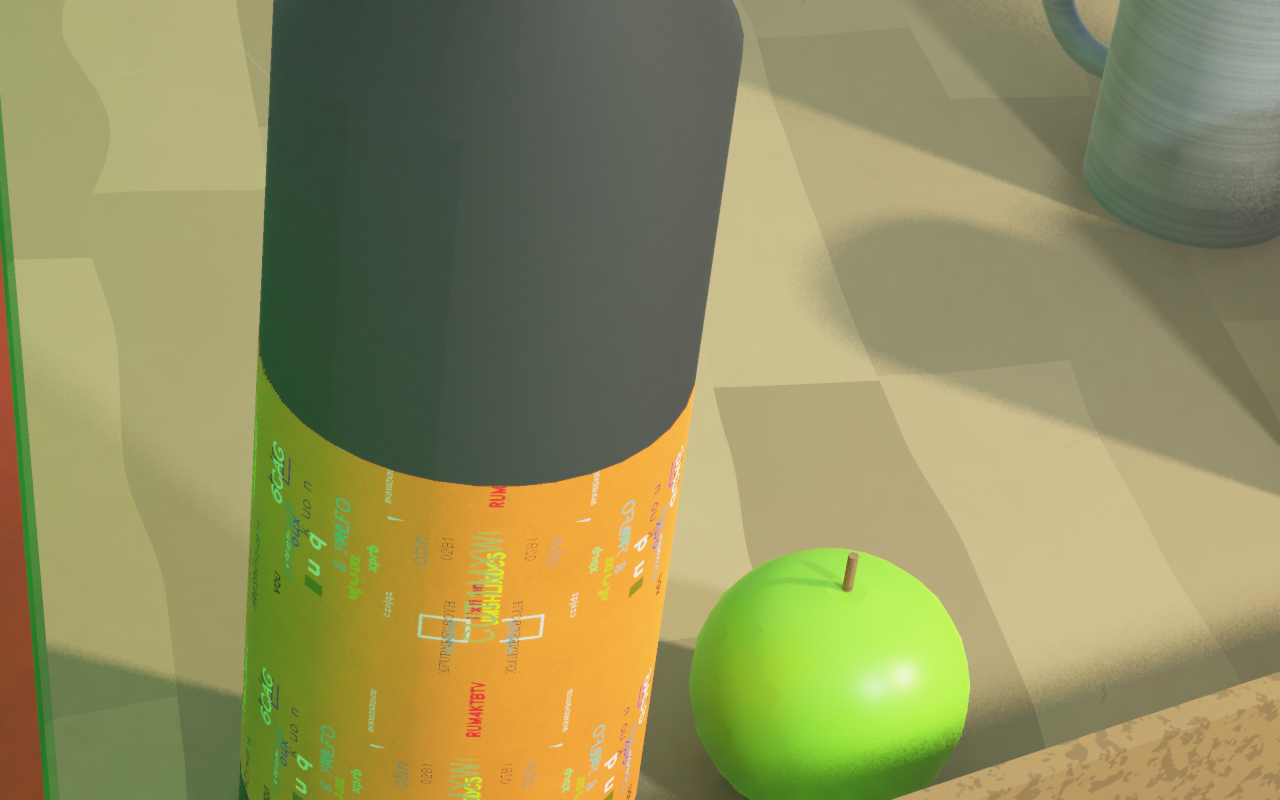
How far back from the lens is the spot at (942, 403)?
0.931m, roughly.
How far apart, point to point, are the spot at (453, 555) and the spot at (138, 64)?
Around 0.415m.
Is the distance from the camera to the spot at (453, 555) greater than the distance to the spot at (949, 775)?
Nope.
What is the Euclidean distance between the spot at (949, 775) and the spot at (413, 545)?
Around 0.213m, point to point.
